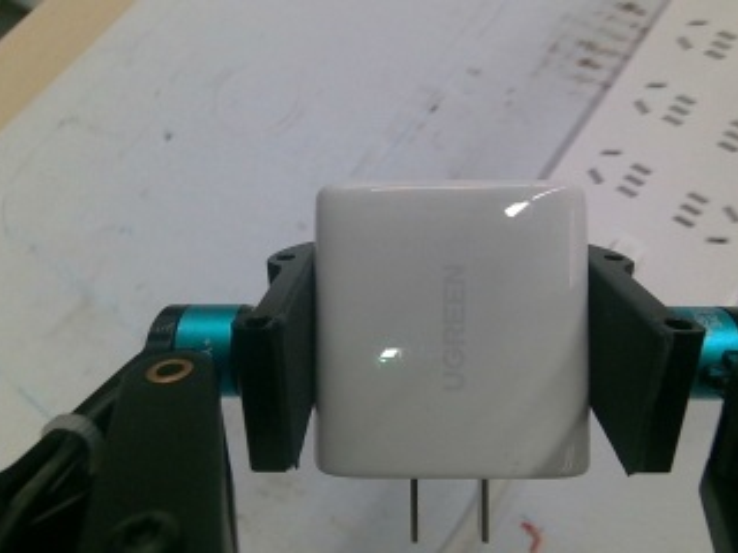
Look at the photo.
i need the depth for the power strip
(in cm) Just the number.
21.1
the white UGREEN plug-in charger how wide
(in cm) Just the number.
4.8
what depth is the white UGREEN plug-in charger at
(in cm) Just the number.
8.9
